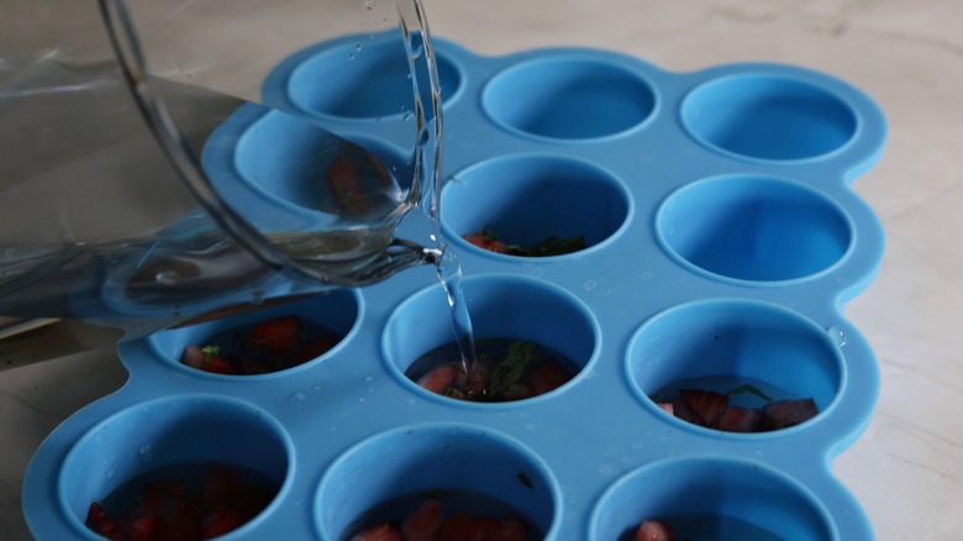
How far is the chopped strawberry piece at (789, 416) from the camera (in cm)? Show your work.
Endpoints: (760, 419), (817, 407)
Actual size ≈ 2.0 cm
Size in pixels = √((817 - 760)² + (419 - 407)²) = 58 px
Focal length ≈ 2210 px
Depth = focal length · actual size / size in pixels = 2210 · 2.0 / 58 = 76.2 cm
